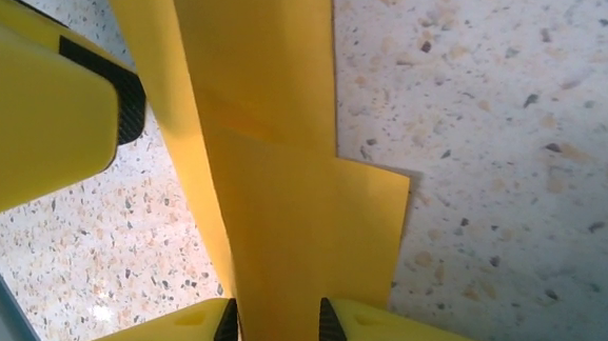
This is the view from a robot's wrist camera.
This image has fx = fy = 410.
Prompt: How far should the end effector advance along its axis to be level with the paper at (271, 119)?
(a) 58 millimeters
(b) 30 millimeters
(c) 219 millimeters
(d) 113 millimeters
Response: (b)

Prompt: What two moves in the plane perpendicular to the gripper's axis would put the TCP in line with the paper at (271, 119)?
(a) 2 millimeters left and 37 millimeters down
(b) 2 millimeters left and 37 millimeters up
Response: (b)

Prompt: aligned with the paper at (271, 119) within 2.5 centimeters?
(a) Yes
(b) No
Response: (b)

